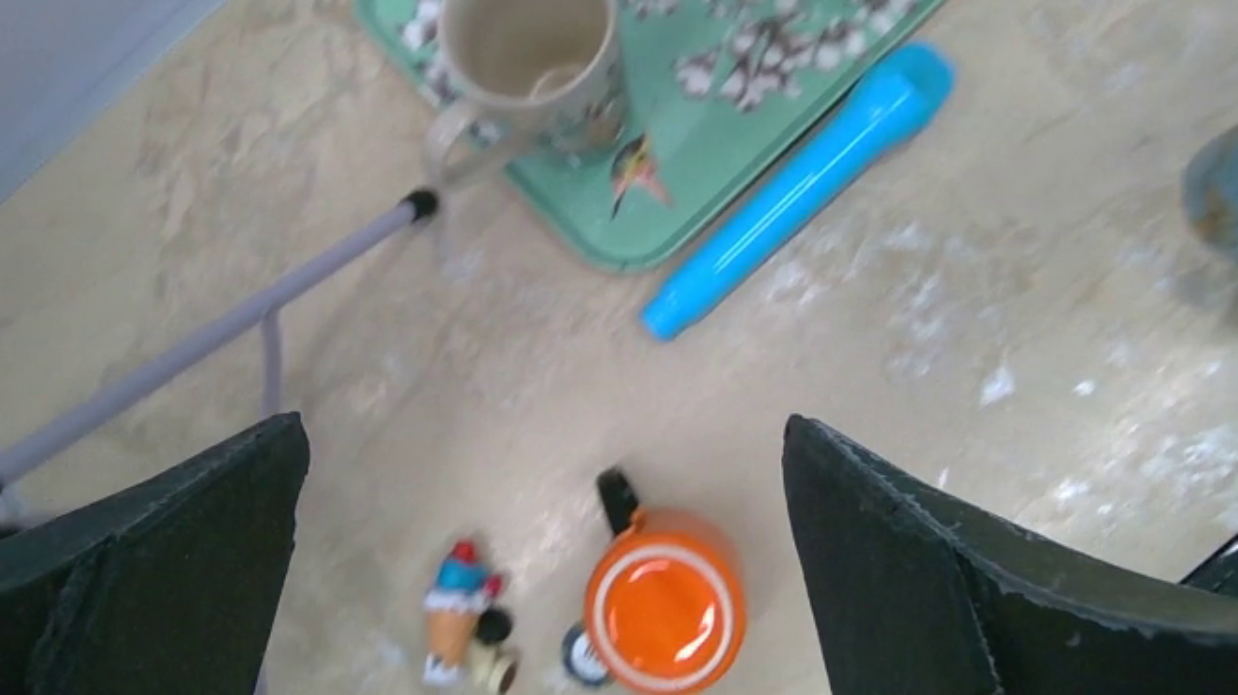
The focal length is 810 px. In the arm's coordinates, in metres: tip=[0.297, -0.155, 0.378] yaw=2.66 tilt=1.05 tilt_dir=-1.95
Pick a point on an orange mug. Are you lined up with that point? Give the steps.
Orange mug: at (665, 598)
Where the gripper would land if it went straight down: (675, 449)
Error right in the image: about 0.000 m
Error up in the image: about -0.075 m
Image right, in the arm's axes = (cos(yaw), sin(yaw)) = (cos(2.66), sin(2.66)) = (-0.886, 0.463)
Image up, in the arm's axes = (-sin(yaw), cos(yaw)) = (-0.463, -0.886)
Move = error right * image right + error up * image up = 0.000 * (-0.886, 0.463) + (-0.075) * (-0.463, -0.886) = (0.035, 0.066) m
New position = tip + move = (0.297, -0.155) + (0.035, 0.066) = (0.332, -0.089) m
Length of the move = sqrt(0.035^2 + 0.066^2) = 0.075 m
Lined up (within 0.02 m)? 0.075 >= 0.02, so no
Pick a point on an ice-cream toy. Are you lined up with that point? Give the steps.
Ice-cream toy: at (466, 650)
Where the gripper would land if it went straight down: (675, 449)
Error right in the image: about -0.125 m
Error up in the image: about -0.119 m
Image right, in the arm's axes = (cos(yaw), sin(yaw)) = (cos(2.66), sin(2.66)) = (-0.886, 0.463)
Image up, in the arm's axes = (-sin(yaw), cos(yaw)) = (-0.463, -0.886)
Move = error right * image right + error up * image up = -0.125 * (-0.886, 0.463) + (-0.119) * (-0.463, -0.886) = (0.166, 0.048) m
New position = tip + move = (0.297, -0.155) + (0.166, 0.048) = (0.463, -0.107) m
Length of the move = sqrt(0.166^2 + 0.048^2) = 0.173 m
Lined up (within 0.02 m)? 0.173 >= 0.02, so no
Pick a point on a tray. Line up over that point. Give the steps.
Tray: at (748, 53)
Where the gripper would land if it went straight down: (675, 449)
Error right in the image: about 0.055 m
Error up in the image: about 0.252 m
Image right, in the arm's axes = (cos(yaw), sin(yaw)) = (cos(2.66), sin(2.66)) = (-0.886, 0.463)
Image up, in the arm's axes = (-sin(yaw), cos(yaw)) = (-0.463, -0.886)
Move = error right * image right + error up * image up = 0.055 * (-0.886, 0.463) + 0.252 * (-0.463, -0.886) = (-0.165, -0.198) m
New position = tip + move = (0.297, -0.155) + (-0.165, -0.198) = (0.132, -0.353) m
Length of the move = sqrt((-0.165)^2 + (-0.198)^2) = 0.258 m
Lined up to begin with (within 0.02 m)? 0.258 >= 0.02, so no
